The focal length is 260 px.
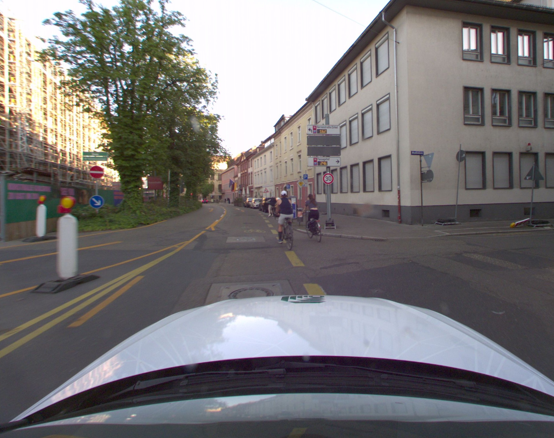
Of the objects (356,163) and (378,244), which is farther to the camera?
(356,163)

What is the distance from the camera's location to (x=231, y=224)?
15672mm

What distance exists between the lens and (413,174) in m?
12.8

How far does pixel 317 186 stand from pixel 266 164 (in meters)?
23.9

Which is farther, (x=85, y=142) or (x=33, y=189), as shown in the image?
(x=85, y=142)

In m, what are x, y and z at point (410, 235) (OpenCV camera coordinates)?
(5.57, 0.65, 10.61)

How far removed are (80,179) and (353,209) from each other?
42.6 meters

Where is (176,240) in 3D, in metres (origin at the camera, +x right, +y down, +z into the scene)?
(-3.43, 0.69, 9.69)

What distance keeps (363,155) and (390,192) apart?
12.6 feet

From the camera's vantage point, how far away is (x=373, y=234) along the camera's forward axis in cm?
1108

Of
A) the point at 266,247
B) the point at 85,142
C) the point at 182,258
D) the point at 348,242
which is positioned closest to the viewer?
the point at 182,258

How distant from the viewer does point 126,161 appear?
48.1 feet

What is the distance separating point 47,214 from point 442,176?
55.8 feet

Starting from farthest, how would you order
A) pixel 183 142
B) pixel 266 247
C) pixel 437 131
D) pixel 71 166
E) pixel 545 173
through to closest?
pixel 71 166, pixel 183 142, pixel 545 173, pixel 437 131, pixel 266 247

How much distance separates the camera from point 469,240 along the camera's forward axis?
862 cm

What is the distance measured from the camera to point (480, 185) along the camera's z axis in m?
13.4

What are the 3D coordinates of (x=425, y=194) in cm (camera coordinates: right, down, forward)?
(771, -123, 1295)

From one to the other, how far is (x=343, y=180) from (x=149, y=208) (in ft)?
45.8

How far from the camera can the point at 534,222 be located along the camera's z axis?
38.4ft

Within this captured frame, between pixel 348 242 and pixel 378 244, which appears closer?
pixel 378 244

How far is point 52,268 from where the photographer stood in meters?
6.15

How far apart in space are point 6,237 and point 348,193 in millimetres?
17664

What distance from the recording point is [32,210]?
436 inches
